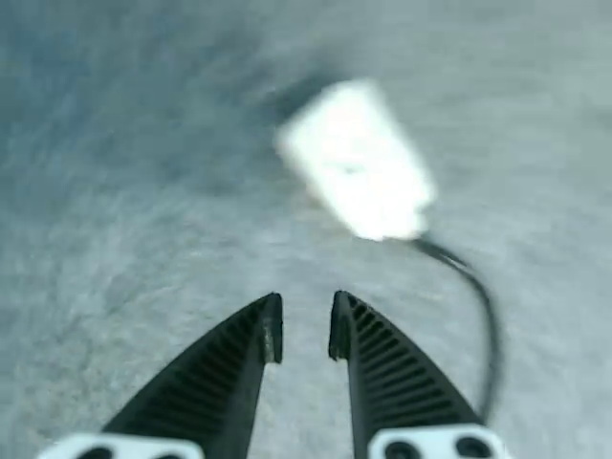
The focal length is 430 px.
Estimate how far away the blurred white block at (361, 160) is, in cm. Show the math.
Actual size ≈ 6.7 cm
Edges: (312, 100), (421, 234)
Size in the image = √((421 − 312)² + (234 − 100)²) = 173 px
Depth = focal length × actual size ÷ size in the image = 430 × 6.7 ÷ 173 = 16.7 cm
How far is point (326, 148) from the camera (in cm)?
16.0
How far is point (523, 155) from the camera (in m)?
0.17
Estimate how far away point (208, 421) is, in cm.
8.4
